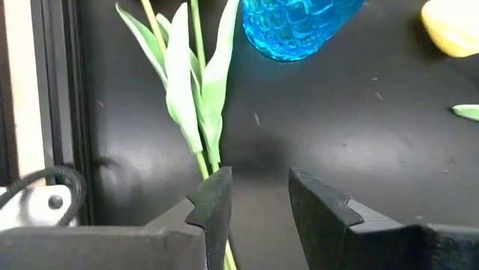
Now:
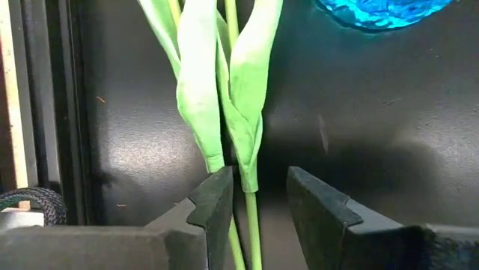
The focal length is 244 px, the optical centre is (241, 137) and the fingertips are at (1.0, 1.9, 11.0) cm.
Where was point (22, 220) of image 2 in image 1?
[45, 196]
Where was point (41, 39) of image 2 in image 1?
[59, 62]
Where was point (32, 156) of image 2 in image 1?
[50, 145]
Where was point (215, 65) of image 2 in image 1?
[191, 84]
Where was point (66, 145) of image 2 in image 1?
[76, 138]
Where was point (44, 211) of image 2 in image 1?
[72, 186]
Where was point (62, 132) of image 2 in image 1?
[73, 128]
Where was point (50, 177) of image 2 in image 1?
[65, 160]
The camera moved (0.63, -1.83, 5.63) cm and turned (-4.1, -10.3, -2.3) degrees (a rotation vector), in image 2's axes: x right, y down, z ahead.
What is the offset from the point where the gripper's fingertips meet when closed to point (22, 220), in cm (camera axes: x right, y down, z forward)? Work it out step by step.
In image 1: (45, 196)
Lens distortion: small
Corrected for the turn = (45, 196) rotated by (4.1, 10.3, 2.3) degrees = (109, 166)
Parallax in x = 109 - 22 = 87 px
Pixels from centre = 109 - 241 = -132 px
Depth = (focal length * move right - pixels from centre * move ahead) / parallax = (244 * 0.63 - (-132) * 5.63) / 87 = (153.72 - (-743.16)) / 87 = 896.88 / 87 = 10.3 cm
Right of the camera: about -9.4 cm
Down from the camera: about 3.6 cm
Offset = (right, down, depth) - fingertips = (-9.4, 3.6, 10.3) - (1.0, 1.9, 11.0) = (-10.4, 1.7, -0.7) cm
Between the fingers? no
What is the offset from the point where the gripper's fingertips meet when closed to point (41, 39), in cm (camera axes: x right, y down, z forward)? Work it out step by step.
In image 1: (59, 62)
Lens distortion: small
Corrected for the turn = (59, 62) rotated by (4.1, 10.3, 2.3) degrees = (120, 46)
Parallax in x = 120 - 41 = 79 px
Pixels from centre = 120 - 241 = -121 px
Depth = (focal length * move right - pixels from centre * move ahead) / parallax = (244 * 0.63 - (-121) * 5.63) / 79 = (153.72 - (-681.23)) / 79 = 834.95 / 79 = 10.6 cm
Right of the camera = (x - centre x) * depth / focal length = (41 - 241) * 10.6 / 244 = -8.7 cm
Down from the camera = (y - centre y) * depth / focal length = (39 - 137) * 10.6 / 244 = -4.3 cm
Offset = (right, down, depth) - fingertips = (-8.7, -4.3, 10.6) - (1.0, 1.9, 11.0) = (-9.7, -6.2, -0.4) cm
Between the fingers? no
